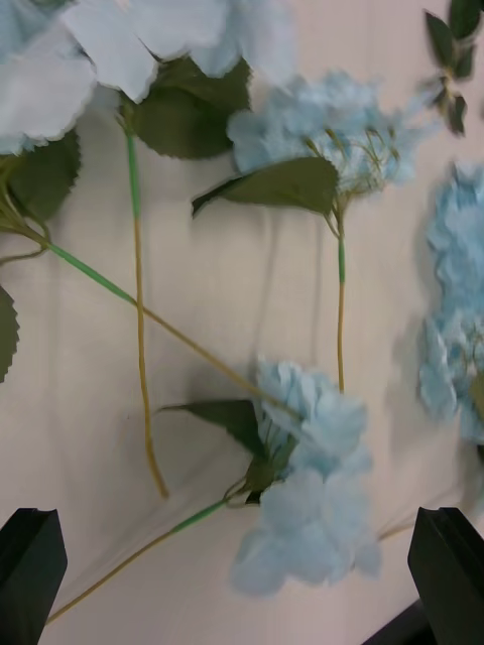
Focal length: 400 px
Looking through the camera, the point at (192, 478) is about 30.3 cm away.
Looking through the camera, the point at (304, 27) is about 31.3 cm away.
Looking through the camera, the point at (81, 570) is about 26.3 cm away.
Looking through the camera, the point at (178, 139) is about 26.5 cm away.
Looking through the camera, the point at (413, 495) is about 48.3 cm away.
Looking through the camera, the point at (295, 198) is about 27.2 cm away.
